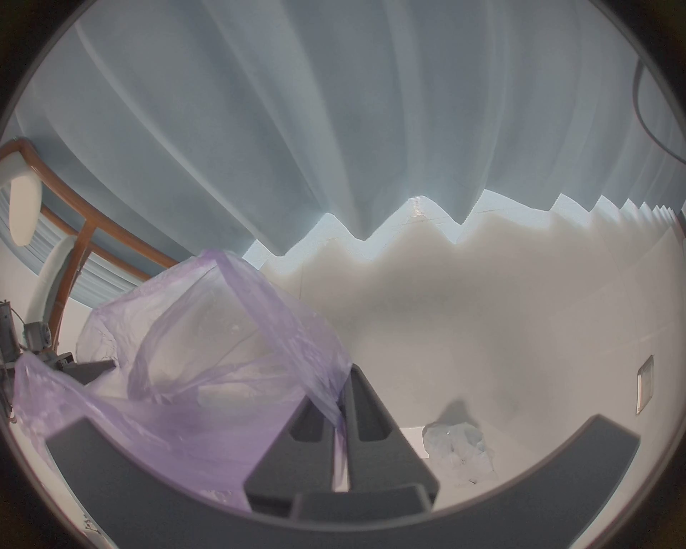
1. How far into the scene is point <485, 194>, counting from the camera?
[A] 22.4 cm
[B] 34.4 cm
B
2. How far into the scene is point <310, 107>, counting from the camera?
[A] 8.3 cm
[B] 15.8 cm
B
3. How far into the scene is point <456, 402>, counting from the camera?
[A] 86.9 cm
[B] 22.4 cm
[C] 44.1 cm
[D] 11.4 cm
B
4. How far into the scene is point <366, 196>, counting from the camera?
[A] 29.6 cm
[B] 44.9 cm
A
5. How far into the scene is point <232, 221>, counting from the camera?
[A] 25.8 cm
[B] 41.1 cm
B
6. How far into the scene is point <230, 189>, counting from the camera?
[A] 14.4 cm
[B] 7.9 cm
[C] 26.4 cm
C
